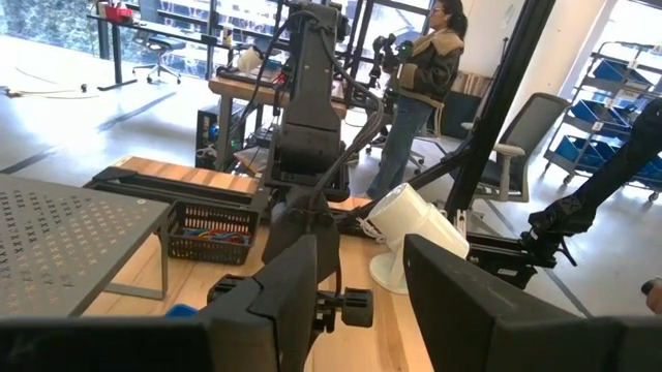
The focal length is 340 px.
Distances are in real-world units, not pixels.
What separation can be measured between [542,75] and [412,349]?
14.110ft

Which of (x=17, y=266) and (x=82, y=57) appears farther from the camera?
(x=82, y=57)

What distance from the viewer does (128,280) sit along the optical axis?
48.4 centimetres

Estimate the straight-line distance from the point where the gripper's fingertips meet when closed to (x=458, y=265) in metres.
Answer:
0.04

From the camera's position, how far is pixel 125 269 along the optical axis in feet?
1.64

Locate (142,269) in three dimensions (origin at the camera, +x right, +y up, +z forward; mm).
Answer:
(-292, -122, 508)

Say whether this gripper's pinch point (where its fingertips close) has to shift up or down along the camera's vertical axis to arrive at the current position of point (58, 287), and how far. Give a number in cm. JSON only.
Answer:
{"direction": "down", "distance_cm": 6.1}

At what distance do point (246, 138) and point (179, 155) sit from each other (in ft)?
1.84

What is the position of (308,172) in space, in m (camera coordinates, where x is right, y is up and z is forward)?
(-0.025, 0.017, 0.338)

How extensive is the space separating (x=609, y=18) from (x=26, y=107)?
5.95 m

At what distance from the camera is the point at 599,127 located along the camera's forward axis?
3.65 meters

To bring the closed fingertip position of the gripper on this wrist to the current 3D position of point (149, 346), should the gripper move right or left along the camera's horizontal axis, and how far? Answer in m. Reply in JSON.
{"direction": "left", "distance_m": 0.030}

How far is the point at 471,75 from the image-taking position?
4.22 m

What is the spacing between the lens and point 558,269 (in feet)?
7.92

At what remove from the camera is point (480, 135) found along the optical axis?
62.3cm

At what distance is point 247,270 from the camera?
0.56 meters

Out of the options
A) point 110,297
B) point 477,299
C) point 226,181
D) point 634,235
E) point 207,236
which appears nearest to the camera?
point 477,299

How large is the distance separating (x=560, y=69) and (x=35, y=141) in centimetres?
503.6

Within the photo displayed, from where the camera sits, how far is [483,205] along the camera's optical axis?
3.06 metres

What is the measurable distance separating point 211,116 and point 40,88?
2283mm

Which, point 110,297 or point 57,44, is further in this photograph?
point 57,44

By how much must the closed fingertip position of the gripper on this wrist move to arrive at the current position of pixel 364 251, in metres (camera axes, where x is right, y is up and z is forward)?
(0.053, -0.107, 0.569)

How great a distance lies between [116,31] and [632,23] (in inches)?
229.14

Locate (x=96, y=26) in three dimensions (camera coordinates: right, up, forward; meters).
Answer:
(-2.786, 1.921, 3.903)

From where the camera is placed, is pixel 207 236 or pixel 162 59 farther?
pixel 162 59

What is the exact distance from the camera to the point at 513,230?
273.3cm

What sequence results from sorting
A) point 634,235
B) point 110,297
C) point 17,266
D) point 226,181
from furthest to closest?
point 634,235 → point 226,181 → point 110,297 → point 17,266
